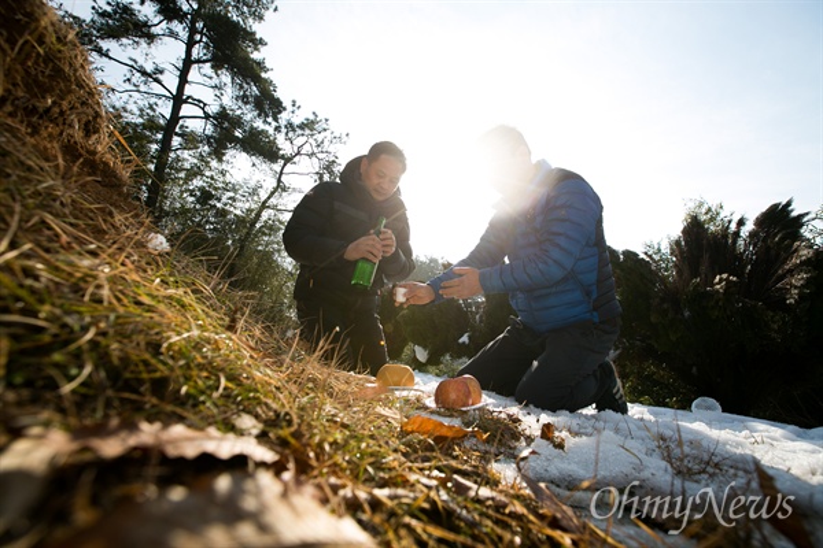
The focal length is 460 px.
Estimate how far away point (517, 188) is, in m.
1.965
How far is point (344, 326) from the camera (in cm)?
227.4
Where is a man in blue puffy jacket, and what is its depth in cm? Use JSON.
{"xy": [539, 285], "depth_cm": 169.9}
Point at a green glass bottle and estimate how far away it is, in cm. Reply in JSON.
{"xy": [366, 265], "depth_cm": 190.5}
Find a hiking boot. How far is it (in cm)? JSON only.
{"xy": [611, 391], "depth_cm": 187.2}
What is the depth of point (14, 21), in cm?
75.3
